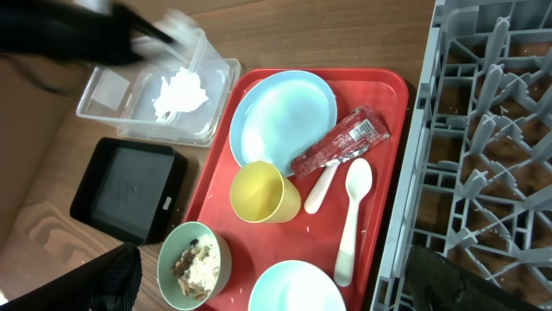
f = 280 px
If the right half of the photo were blacked out, could you still see the part of the black tray at (x=131, y=182)?
(A) no
(B) yes

B

Looking at a transparency of this image from its reverse side, is the red wrapper to the right or left?
(A) left
(B) right

A

To move the red wrapper farther from the frame's centre, would a left or right pan of the camera help?
(A) left
(B) right

A

If only the left half of the picture were kept, would the part of the black tray at (x=131, y=182) be cropped out?
(A) no
(B) yes

A

